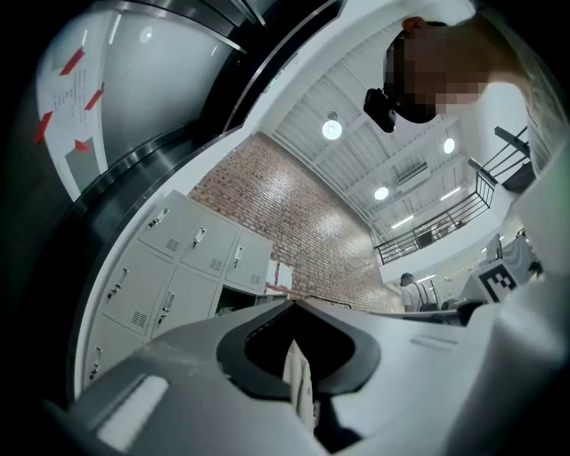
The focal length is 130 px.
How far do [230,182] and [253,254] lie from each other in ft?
3.973

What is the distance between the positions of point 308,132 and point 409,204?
482.4cm

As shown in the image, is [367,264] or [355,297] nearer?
[355,297]

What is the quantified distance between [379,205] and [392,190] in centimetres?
76.7

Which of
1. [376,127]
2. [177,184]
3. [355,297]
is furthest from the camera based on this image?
[376,127]

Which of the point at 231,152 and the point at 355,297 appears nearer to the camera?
the point at 231,152

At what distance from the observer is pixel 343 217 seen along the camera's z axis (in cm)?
359.0

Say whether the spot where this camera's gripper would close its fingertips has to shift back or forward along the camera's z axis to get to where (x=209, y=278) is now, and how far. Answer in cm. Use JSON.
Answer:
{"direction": "forward", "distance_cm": 60.0}

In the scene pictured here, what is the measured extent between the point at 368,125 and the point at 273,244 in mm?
4112

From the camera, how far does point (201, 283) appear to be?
667 mm

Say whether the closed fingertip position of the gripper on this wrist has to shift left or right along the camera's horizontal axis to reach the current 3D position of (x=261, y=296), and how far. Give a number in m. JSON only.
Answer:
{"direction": "left", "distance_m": 0.174}

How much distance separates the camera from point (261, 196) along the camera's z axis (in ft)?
6.357

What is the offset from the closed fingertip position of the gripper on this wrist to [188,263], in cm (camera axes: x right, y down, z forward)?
(-58.0, 14.1, 55.9)

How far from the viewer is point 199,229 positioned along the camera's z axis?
80.0 centimetres

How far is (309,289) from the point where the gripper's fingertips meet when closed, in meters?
1.747

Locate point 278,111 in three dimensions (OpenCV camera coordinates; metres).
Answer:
(-0.219, -3.043, 2.803)

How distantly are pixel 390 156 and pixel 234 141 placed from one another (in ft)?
14.775

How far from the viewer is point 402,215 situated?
4763 mm

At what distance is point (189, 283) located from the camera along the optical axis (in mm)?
622

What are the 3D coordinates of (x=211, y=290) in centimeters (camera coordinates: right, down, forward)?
(-43.6, 35.5, 68.2)

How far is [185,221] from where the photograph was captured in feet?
2.498

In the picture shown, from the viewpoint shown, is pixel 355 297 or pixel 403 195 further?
pixel 403 195

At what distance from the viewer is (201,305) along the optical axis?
1.996ft

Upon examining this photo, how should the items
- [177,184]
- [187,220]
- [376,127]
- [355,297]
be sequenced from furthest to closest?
1. [376,127]
2. [355,297]
3. [177,184]
4. [187,220]

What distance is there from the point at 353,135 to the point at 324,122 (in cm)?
89.4

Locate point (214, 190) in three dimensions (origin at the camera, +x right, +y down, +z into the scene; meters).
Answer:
(-0.876, -0.479, 1.475)

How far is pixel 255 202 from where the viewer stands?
179.8cm
